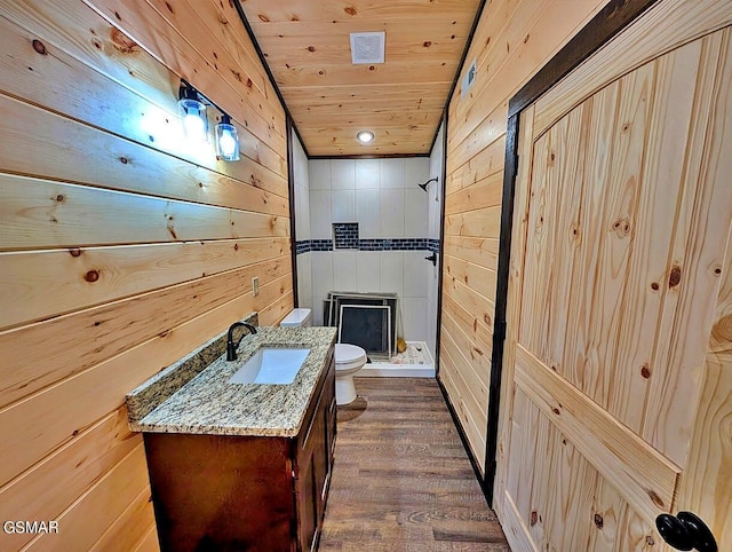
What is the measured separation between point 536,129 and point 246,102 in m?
1.57

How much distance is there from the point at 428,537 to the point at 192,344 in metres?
1.42

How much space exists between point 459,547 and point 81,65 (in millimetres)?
2219

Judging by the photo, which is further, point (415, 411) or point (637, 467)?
point (415, 411)

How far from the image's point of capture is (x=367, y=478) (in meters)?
1.75

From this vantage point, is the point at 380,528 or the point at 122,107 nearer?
the point at 122,107

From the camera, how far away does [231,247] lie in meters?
1.55

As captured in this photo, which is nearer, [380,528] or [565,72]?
[565,72]

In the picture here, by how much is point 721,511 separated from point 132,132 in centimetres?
164

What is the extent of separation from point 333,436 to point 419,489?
57cm

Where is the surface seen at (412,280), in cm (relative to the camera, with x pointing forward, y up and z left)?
(351, -5, -55)

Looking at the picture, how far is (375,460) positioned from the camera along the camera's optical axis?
1879mm

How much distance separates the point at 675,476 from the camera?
2.00 feet

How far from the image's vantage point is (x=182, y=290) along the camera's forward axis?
1.16m

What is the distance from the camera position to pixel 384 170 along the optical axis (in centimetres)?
334

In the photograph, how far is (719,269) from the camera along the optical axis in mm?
534

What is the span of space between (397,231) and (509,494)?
102 inches

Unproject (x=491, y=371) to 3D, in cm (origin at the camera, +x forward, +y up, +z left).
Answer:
(150, -49, -64)

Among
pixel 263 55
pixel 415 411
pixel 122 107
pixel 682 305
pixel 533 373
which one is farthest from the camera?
pixel 415 411

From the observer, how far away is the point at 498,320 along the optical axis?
1422mm

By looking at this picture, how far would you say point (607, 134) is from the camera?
0.79 m

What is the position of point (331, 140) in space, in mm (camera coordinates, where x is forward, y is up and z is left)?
(2984, 1367, 352)

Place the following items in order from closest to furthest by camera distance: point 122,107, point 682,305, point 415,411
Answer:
1. point 682,305
2. point 122,107
3. point 415,411
